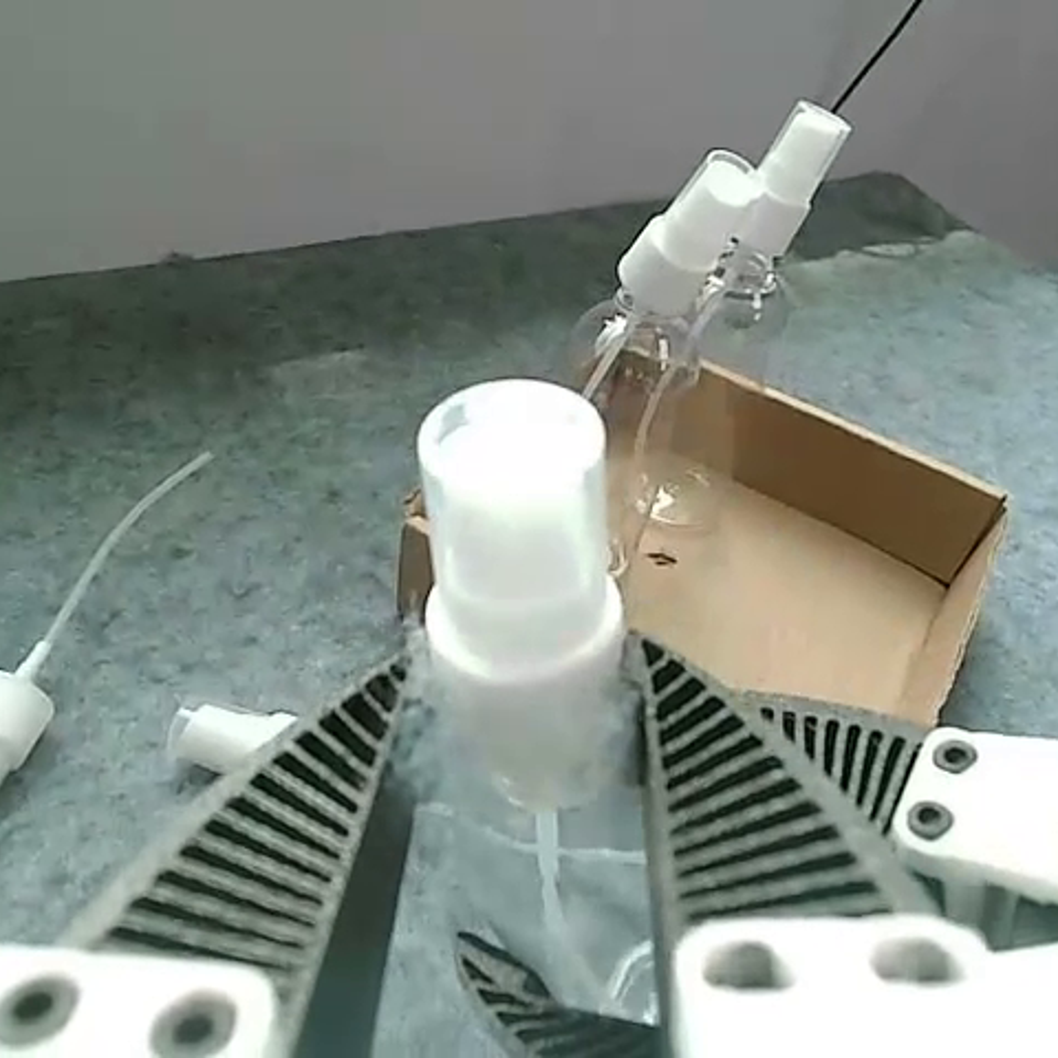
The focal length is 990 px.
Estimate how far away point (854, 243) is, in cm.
61.6
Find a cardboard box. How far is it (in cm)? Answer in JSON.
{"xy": [832, 585], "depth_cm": 36.0}
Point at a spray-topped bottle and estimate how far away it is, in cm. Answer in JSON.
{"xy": [635, 342], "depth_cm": 28.8}
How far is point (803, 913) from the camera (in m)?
0.084
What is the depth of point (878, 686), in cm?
32.4
